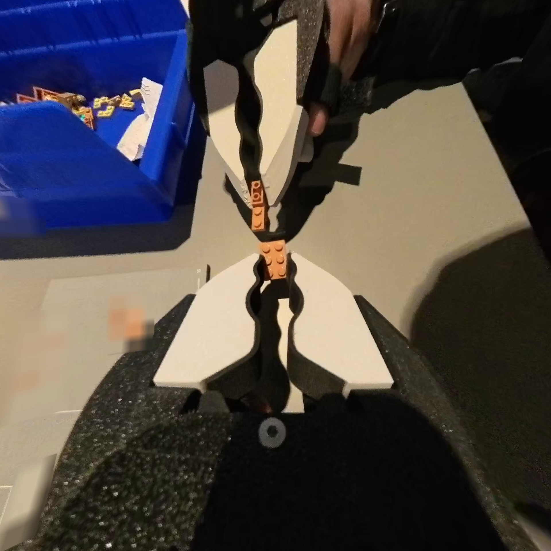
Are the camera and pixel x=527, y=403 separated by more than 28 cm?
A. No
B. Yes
A. No

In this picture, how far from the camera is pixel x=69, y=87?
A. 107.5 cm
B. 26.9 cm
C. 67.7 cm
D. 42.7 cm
B. 26.9 cm

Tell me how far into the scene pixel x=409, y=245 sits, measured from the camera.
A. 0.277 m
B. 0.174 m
B. 0.174 m

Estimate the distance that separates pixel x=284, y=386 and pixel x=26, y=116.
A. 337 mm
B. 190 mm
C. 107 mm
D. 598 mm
B. 190 mm

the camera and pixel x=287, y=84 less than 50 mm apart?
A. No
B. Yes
A. No

